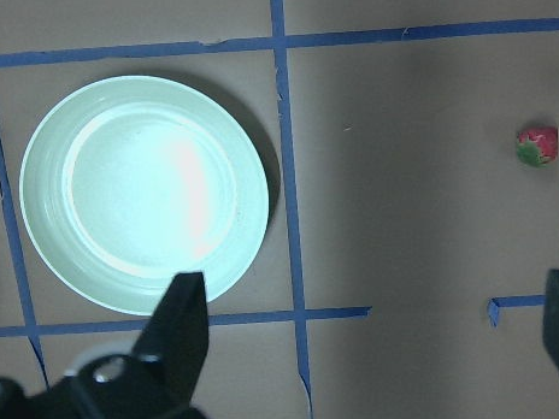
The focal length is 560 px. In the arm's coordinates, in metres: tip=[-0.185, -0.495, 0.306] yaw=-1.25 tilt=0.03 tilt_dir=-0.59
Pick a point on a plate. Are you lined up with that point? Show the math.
Plate: at (143, 184)
Spot straight below the gripper: (348, 126)
Offset right in the picture ≈ -0.169 m
Offset up in the picture ≈ -0.046 m
Picture right, in the arm's axes = (cos(yaw), sin(yaw)) = (cos(-1.25), sin(-1.25)) = (0.315, -0.949)
Picture up, in the arm's axes = (-sin(yaw), cos(yaw)) = (0.949, 0.315)
Move = offset right × picture right + offset up × picture up = -0.169 × (0.315, -0.949) + (-0.046) × (0.949, 0.315) = (-0.097, 0.146) m
New position = tip + move = (-0.185, -0.495) + (-0.097, 0.146) = (-0.282, -0.349) m
Distance to move = √((-0.097)² + 0.146²) = 0.175 m
Lined up (within 0.02 m)? 0.175 ≥ 0.02, so no
